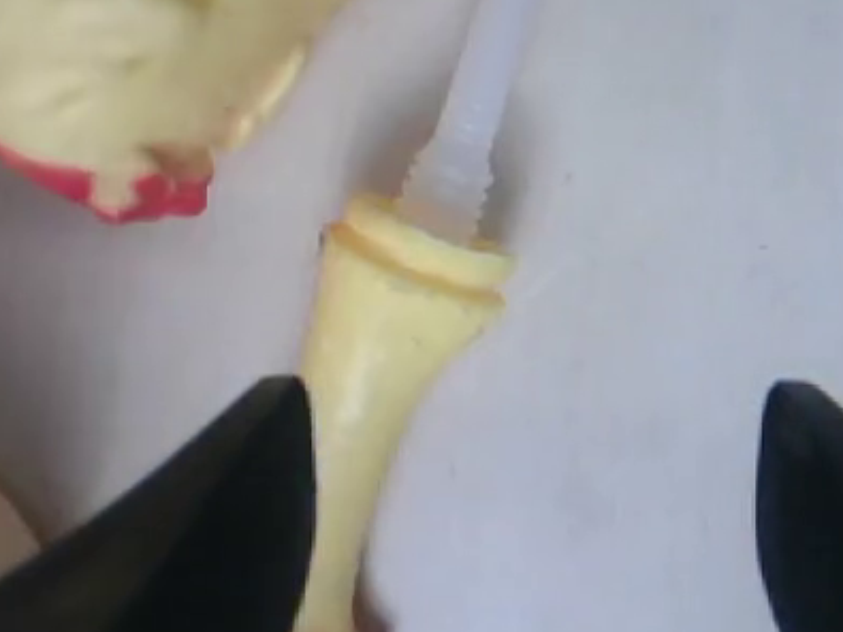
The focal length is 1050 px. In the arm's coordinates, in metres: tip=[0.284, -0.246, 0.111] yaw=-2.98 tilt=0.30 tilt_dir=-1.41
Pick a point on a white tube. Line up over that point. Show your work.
White tube: at (506, 22)
Spot straight below the gripper: (534, 279)
Offset right in the image ≈ -0.006 m
Offset up in the image ≈ 0.060 m
Image right, in the arm's axes = (cos(yaw), sin(yaw)) = (cos(-2.98), sin(-2.98)) = (-0.987, -0.161)
Image up, in the arm's axes = (-sin(yaw), cos(yaw)) = (0.161, -0.987)
Move = offset right × image right + offset up × image up = -0.006 × (-0.987, -0.161) + 0.060 × (0.161, -0.987) = (0.016, -0.058) m
Target = tip + move = (0.284, -0.246) + (0.016, -0.058) = (0.300, -0.304) m
Length of the move = √(0.016² + (-0.058)²) = 0.060 m
Lined up to begin with (within 0.02 m)? 0.060 ≥ 0.02, so no
